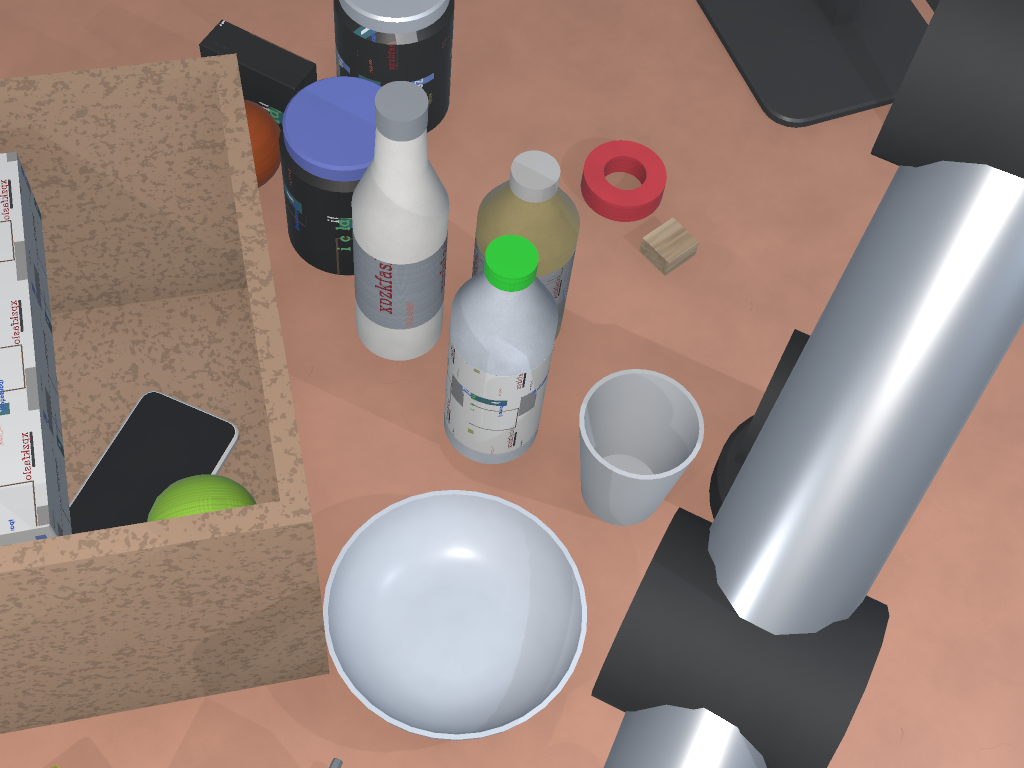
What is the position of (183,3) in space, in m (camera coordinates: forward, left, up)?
(1.134, 0.261, 0.302)

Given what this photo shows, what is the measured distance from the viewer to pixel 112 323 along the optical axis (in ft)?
3.205

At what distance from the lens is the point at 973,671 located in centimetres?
89.8

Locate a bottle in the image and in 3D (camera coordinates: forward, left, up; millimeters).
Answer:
(499, 355), at (830, 7, 17)

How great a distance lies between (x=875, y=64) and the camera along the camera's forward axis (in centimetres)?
114.2

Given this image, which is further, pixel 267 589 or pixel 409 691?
pixel 409 691

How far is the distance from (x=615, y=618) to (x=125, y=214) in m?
0.401

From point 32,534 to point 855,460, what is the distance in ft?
1.322

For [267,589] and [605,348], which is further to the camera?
[605,348]

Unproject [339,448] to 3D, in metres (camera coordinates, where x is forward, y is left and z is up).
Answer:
(0.945, 0.114, -0.043)

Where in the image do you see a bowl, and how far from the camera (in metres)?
(455, 615), 0.887 metres

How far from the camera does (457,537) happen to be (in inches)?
35.56

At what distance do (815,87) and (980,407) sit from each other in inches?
11.58

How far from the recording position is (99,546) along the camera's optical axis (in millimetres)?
663

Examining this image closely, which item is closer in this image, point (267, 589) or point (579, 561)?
point (267, 589)

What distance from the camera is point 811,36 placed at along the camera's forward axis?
1.152 metres

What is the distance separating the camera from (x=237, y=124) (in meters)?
0.795

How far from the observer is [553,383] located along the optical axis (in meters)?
0.982

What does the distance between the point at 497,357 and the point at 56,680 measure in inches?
11.95
